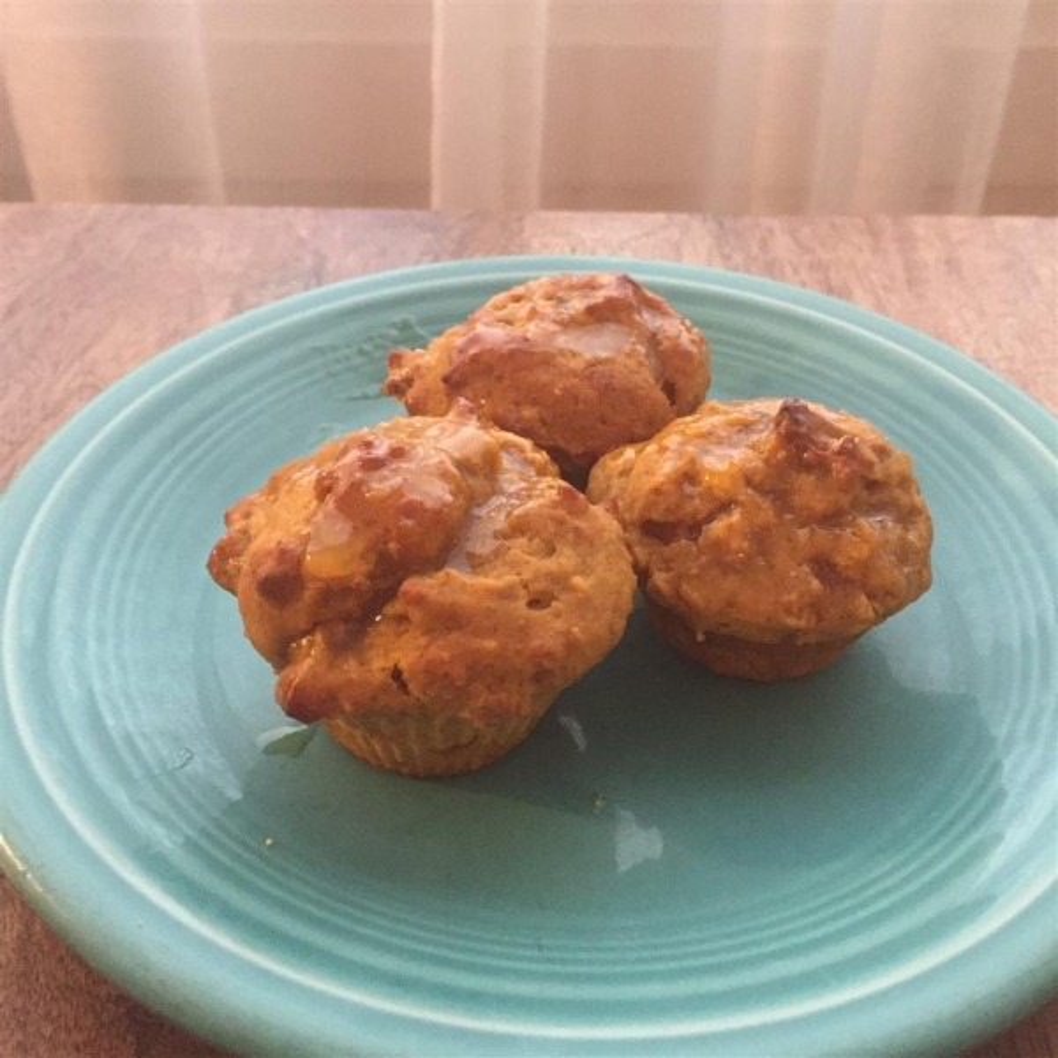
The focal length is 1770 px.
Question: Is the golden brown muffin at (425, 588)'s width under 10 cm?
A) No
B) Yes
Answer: B

